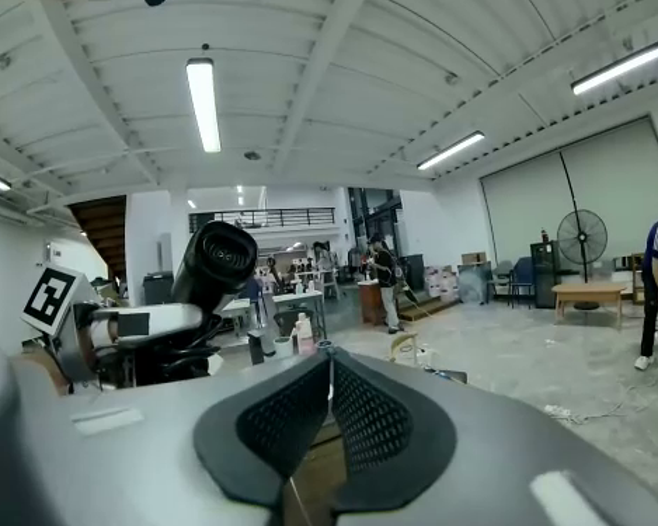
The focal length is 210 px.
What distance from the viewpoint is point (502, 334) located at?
7.377 ft

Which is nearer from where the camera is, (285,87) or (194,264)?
(194,264)

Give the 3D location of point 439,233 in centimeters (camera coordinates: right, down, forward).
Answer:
(266.0, -69.4, 469.6)

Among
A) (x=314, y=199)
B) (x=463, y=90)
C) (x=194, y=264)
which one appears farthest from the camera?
(x=314, y=199)

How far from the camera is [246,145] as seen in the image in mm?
2527

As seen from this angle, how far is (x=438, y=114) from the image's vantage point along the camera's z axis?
2.178 m

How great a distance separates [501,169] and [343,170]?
10.388ft

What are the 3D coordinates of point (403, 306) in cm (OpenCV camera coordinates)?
(142.5, 84.5, 390.9)

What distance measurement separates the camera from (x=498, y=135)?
259.7cm

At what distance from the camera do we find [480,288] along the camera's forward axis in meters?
3.595

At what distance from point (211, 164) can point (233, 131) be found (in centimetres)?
90.8

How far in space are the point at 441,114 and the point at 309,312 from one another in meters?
3.130

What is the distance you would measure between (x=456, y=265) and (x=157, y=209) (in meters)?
6.456

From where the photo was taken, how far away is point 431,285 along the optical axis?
4.243 m

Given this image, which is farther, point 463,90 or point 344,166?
point 344,166

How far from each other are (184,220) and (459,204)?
17.354ft

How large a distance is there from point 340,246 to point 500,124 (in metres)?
4.165

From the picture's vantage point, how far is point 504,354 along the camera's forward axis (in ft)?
5.995

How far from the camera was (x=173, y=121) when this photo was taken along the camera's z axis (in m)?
1.742

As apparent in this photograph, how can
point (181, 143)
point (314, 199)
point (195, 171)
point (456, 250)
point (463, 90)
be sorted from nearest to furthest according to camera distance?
1. point (463, 90)
2. point (181, 143)
3. point (195, 171)
4. point (456, 250)
5. point (314, 199)

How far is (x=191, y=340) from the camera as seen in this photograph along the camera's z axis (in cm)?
15.9

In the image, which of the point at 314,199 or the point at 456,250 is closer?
the point at 456,250

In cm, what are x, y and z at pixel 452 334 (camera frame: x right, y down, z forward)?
(172.2, 101.9, 265.0)
